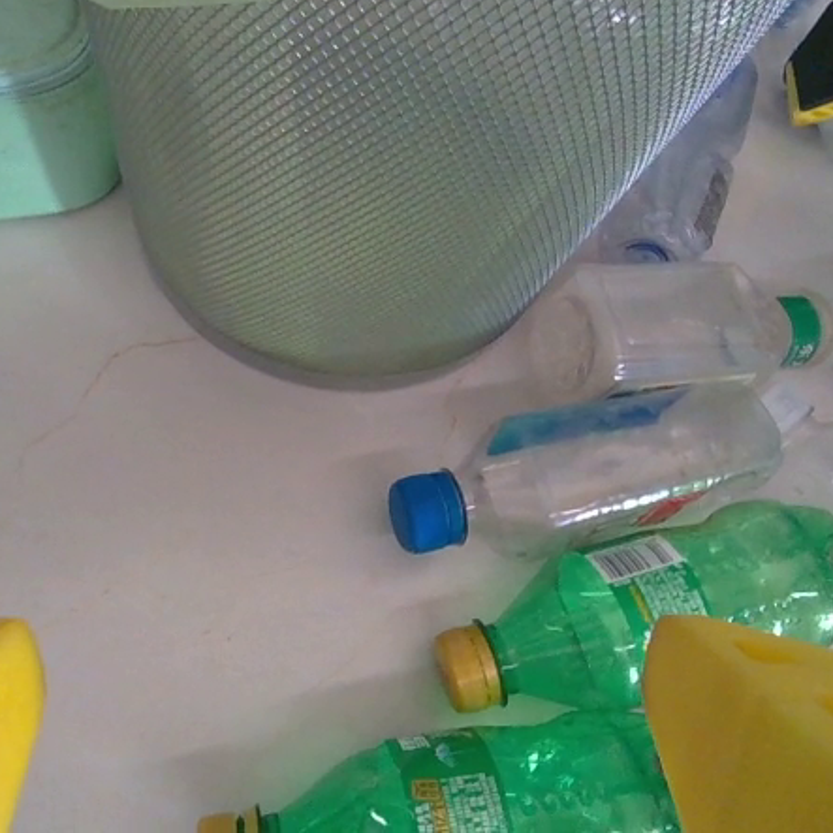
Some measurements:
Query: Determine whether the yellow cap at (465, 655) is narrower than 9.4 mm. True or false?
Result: false
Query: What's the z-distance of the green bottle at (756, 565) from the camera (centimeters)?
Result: approximately 27.1 cm
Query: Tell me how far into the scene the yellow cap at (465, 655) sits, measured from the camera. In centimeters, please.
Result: approximately 26.8 cm
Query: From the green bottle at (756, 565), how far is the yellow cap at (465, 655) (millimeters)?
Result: approximately 113 mm
